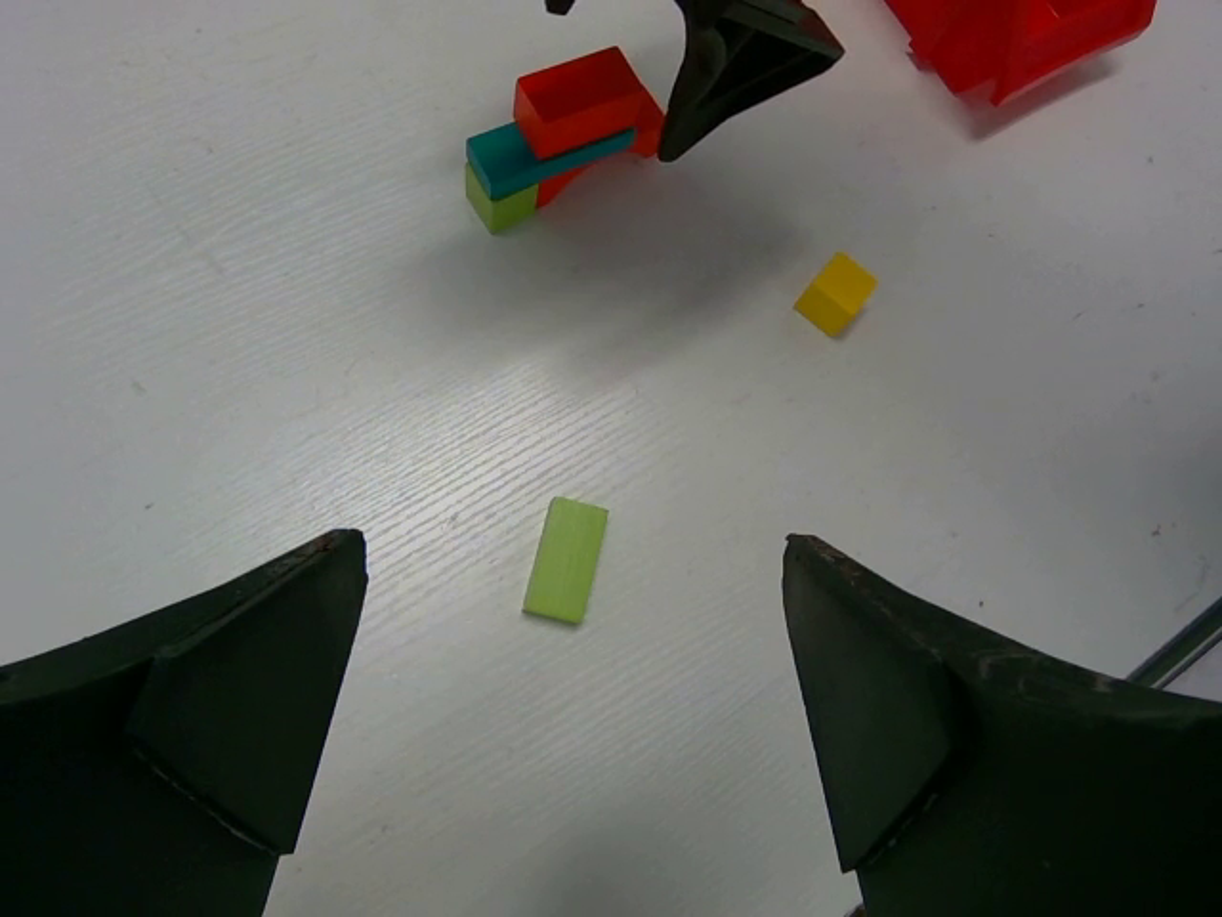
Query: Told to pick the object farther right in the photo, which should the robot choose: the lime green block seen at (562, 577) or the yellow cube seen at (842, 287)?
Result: the yellow cube
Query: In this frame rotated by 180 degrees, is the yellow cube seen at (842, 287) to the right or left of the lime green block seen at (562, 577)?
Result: left
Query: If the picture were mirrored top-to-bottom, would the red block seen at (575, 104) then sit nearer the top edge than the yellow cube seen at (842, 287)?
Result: no
